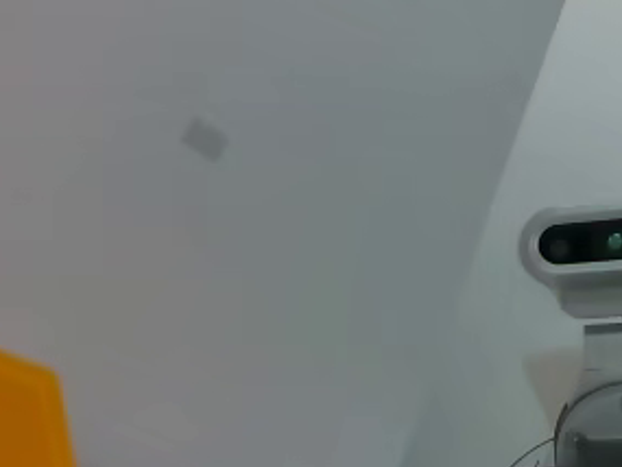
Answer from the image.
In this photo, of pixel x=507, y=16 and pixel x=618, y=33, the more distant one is pixel x=618, y=33.
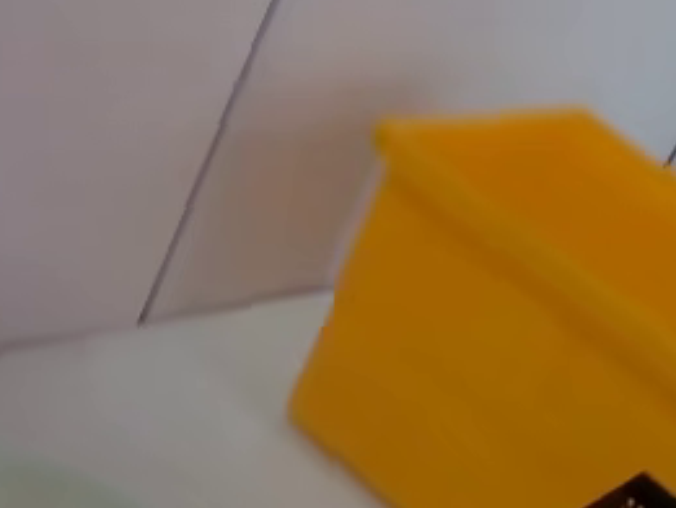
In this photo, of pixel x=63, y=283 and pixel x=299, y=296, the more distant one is pixel x=299, y=296.
